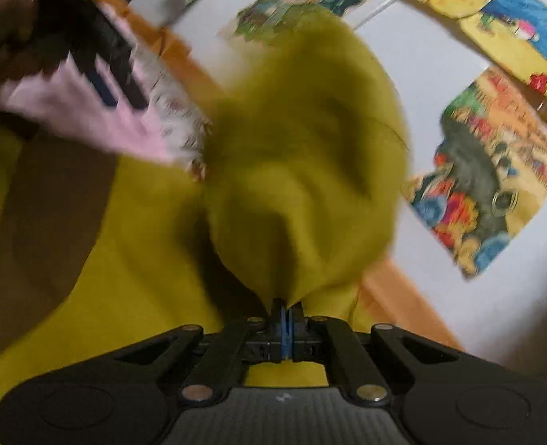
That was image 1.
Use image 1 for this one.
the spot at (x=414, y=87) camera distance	49.0 centimeters.
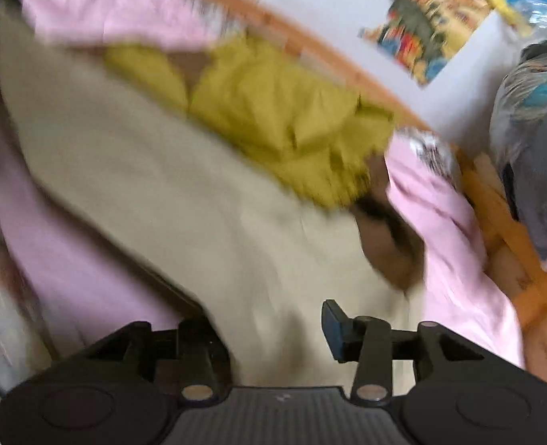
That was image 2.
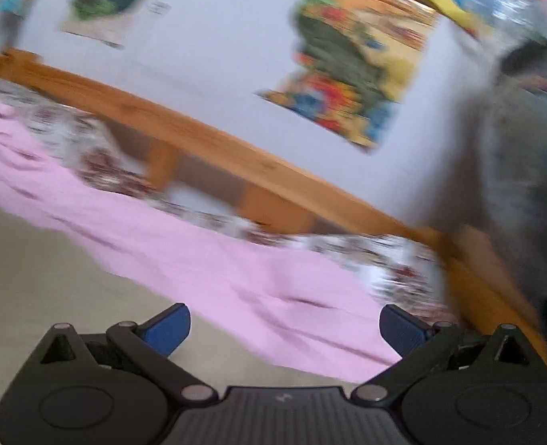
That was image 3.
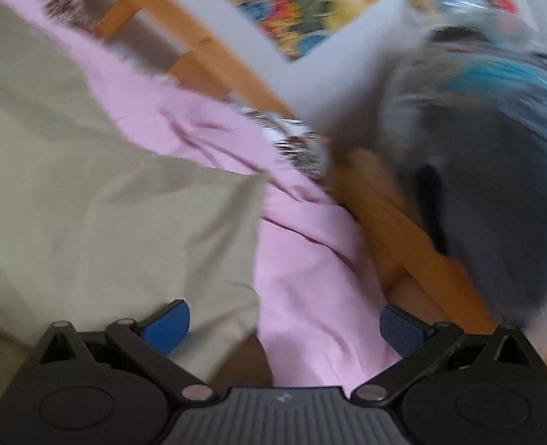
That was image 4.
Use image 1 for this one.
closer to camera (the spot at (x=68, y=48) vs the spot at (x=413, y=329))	The spot at (x=68, y=48).
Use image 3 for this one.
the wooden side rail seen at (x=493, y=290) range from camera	32.9 centimeters.
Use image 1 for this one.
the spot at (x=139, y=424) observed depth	4.1 centimeters.
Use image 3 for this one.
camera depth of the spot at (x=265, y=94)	52.5 centimeters.
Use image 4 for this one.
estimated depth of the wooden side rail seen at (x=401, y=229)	37.0 centimeters.
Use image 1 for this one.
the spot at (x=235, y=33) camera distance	65.1 centimeters.
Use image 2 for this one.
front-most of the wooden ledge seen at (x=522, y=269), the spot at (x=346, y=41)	The wooden ledge seen at (x=522, y=269).
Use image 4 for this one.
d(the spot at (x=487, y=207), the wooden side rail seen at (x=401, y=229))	16.9 centimeters.
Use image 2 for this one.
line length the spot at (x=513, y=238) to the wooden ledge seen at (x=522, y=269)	5.7 centimeters.
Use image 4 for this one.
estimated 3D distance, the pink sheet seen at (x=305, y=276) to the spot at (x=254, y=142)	17.5 centimeters.
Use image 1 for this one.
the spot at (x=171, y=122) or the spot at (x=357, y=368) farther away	The spot at (x=171, y=122).
